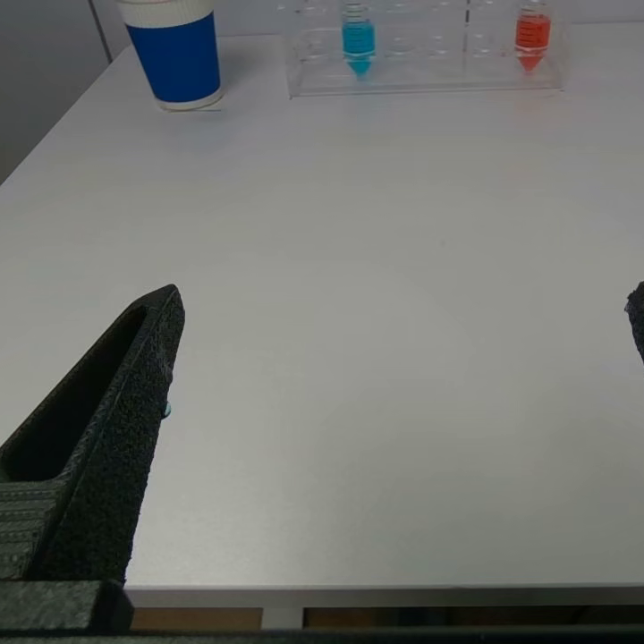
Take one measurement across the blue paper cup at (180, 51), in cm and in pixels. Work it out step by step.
Real size ≈ 6.5 cm
Edges: (137, 56), (217, 48)
Size in the image = √((217 − 137)² + (56 − 48)²) = 80 px
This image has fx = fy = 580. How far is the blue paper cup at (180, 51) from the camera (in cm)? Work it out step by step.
Depth = focal length × real size / size in the image = 580 × 6.5 / 80 = 47.1 cm
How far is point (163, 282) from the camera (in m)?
0.330
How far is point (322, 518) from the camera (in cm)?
22.4
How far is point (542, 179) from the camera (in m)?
0.389
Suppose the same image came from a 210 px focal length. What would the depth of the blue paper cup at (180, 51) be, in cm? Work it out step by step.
Depth = focal length × real size / size in the image = 210 × 6.5 / 80 = 17.1 cm
